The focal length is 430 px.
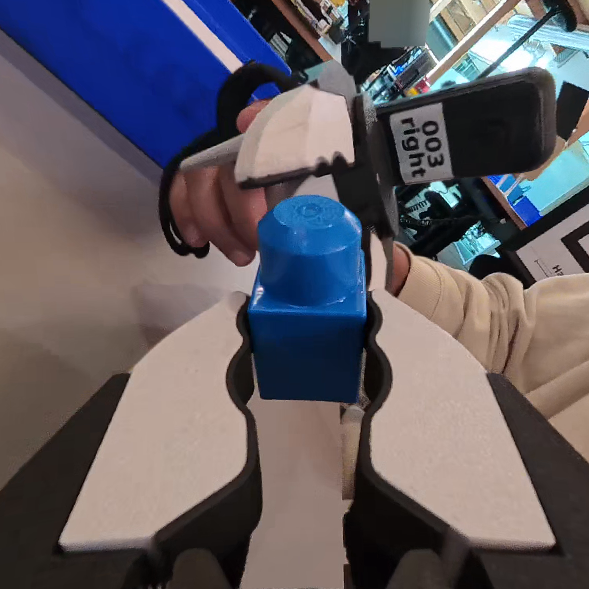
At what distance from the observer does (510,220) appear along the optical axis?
7.056 feet

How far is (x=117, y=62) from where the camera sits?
1.111 ft

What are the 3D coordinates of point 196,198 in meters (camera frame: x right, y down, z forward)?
(-0.051, -0.048, 0.231)

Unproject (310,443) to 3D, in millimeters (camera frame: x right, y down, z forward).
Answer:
(12, 108, 300)

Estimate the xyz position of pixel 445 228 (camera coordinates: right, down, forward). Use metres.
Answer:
(1.098, -0.457, 3.123)

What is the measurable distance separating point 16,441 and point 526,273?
0.775m

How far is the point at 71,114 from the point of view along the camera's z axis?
1.115 feet

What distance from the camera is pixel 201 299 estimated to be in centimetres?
31.3

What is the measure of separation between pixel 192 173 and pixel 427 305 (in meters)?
0.255

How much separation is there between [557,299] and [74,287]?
45.1 cm

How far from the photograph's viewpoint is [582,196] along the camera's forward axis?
0.701 metres

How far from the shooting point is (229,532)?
69mm

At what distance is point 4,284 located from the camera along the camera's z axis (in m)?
0.214

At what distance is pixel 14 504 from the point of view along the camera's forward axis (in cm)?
6.6

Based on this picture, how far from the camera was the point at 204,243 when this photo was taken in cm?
25.2
